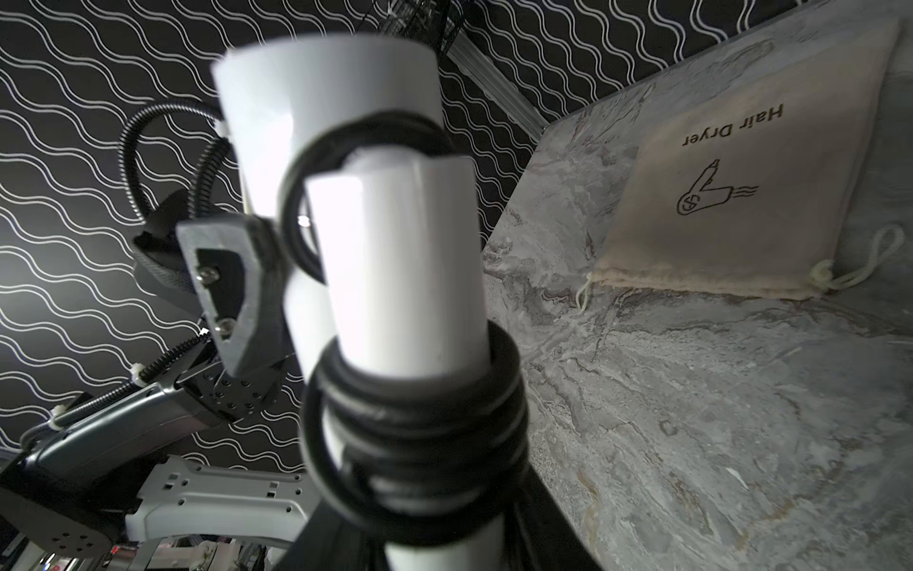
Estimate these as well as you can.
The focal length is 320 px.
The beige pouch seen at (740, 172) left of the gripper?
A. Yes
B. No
B. No

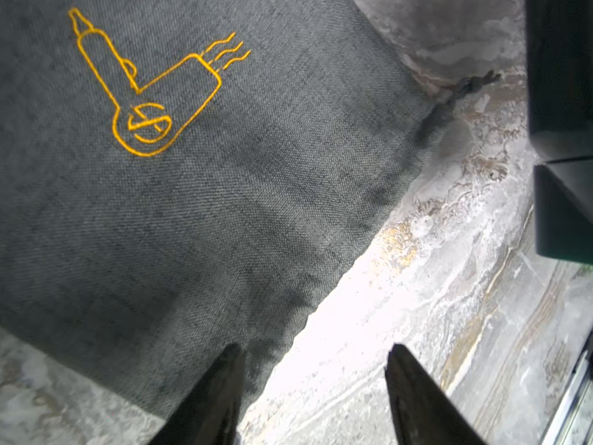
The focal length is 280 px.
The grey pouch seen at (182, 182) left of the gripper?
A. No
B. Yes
B. Yes

